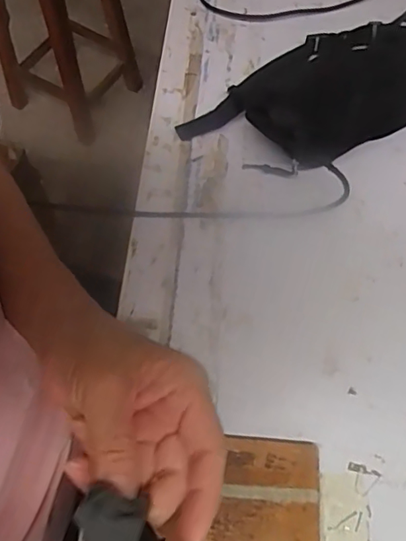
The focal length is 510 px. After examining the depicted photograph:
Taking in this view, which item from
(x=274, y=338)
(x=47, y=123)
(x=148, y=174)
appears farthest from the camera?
(x=47, y=123)

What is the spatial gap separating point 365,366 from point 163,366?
0.927 feet

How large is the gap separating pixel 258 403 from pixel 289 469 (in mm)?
60

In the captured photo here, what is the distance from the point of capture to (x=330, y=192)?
55.9 cm

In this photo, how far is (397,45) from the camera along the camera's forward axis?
612 mm

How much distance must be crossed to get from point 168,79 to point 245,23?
14.4cm

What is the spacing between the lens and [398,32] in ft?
2.030

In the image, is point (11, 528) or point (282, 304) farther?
point (282, 304)

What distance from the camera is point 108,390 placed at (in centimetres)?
25.3

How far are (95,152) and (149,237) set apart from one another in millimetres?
1176

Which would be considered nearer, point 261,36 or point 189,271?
point 189,271

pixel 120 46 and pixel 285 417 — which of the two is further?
pixel 120 46

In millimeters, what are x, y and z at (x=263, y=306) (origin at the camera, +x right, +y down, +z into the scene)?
(59, 33, 504)

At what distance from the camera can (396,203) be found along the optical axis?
1.827 ft

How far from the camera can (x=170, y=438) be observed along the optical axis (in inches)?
10.46

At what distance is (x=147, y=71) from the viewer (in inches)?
67.17

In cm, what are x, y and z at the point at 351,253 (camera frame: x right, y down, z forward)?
(15.3, -1.9, 52.9)

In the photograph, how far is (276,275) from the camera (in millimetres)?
513

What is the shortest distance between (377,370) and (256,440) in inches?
5.11

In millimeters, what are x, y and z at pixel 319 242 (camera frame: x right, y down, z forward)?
(121, -31, 528)

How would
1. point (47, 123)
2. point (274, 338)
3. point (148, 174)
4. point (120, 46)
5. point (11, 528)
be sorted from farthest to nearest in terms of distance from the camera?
1. point (47, 123)
2. point (120, 46)
3. point (148, 174)
4. point (274, 338)
5. point (11, 528)

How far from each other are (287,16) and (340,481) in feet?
1.835

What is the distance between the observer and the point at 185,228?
0.529 meters
